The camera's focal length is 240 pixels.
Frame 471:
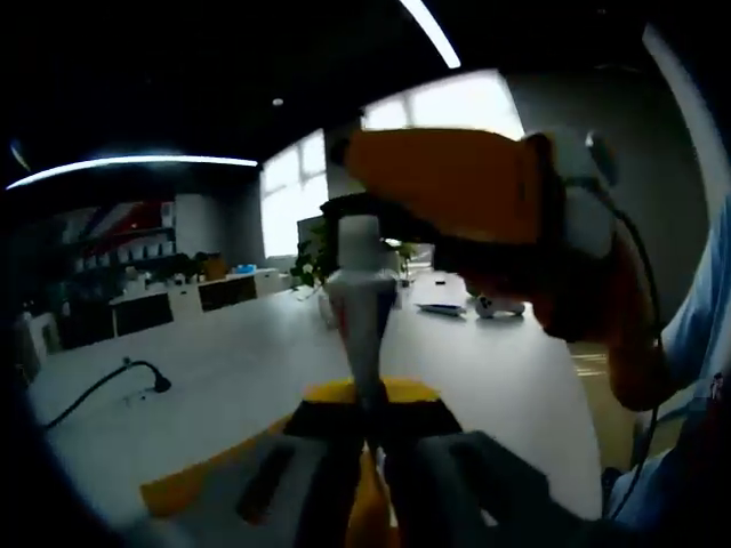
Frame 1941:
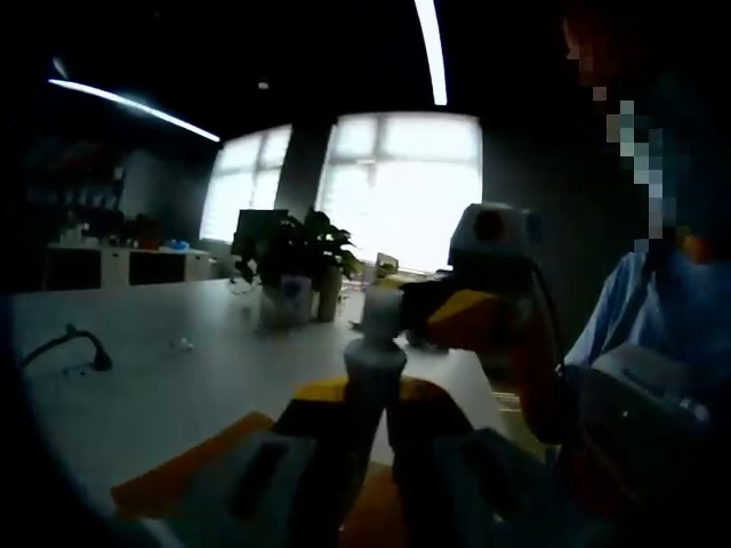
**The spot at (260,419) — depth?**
0.7 ft

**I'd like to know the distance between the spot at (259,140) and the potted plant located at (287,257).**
11.0 ft

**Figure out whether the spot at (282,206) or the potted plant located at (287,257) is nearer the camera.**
The potted plant located at (287,257)

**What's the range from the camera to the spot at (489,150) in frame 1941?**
7.0 ft

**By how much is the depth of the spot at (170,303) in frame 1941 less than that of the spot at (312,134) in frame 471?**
8.0 ft

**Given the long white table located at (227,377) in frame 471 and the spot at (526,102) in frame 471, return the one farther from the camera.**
The spot at (526,102) in frame 471

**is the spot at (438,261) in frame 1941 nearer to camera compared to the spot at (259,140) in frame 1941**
Yep

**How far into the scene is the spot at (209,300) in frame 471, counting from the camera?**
9.7 ft

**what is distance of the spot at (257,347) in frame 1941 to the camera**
1.4 ft

